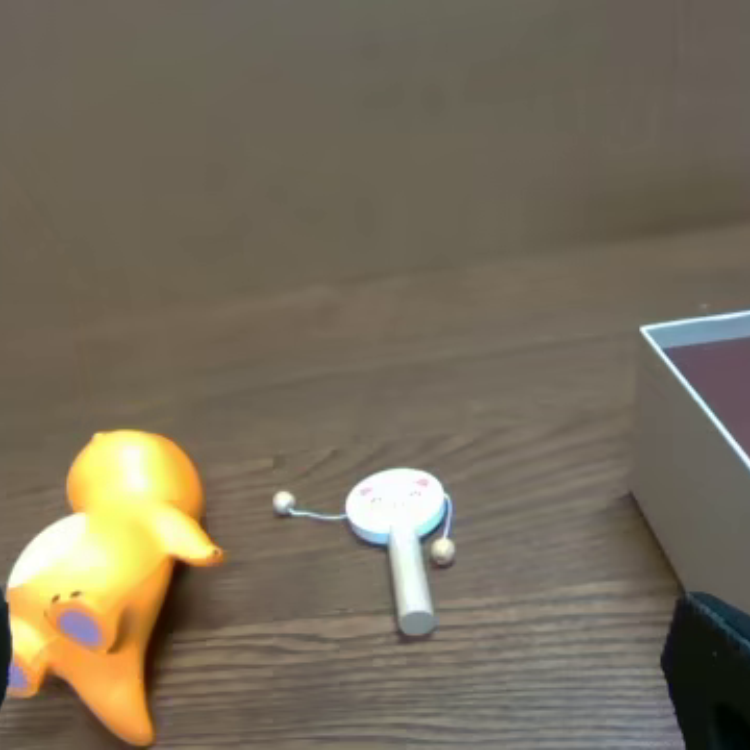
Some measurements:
If you want to line up with the orange toy, is it a left or a right move?
left
How far forward is the orange toy, measured from the fingertips along where the gripper points?
roughly 12.0 cm
